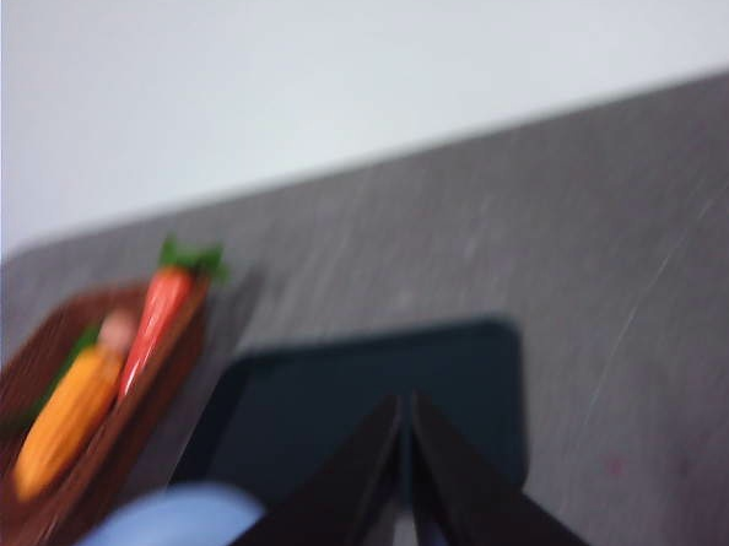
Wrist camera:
- Wrist camera up/down from the gripper's centerline toward the wicker basket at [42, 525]: Down
- TCP to the wicker basket along tool axis: 168 millimeters
- lateral correction for the wicker basket: Left
- alignment offset from the tool axis to the black tray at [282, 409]: 97 millimeters left, 191 millimeters down
- remaining stroke from the jaw tips to the black tray: 274 millimeters
